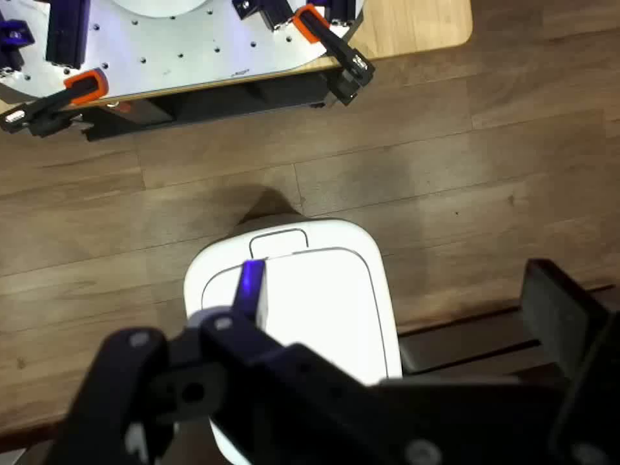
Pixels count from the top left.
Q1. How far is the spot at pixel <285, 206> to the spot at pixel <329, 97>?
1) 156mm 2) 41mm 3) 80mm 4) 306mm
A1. 4

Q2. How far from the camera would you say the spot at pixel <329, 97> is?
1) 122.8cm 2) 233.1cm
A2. 1

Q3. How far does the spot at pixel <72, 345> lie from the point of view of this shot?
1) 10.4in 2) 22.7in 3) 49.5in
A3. 3

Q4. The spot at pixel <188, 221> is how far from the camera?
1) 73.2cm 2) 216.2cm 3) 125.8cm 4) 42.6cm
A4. 3

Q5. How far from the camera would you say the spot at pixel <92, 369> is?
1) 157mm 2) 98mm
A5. 2

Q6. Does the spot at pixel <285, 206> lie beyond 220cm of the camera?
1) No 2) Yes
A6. 1

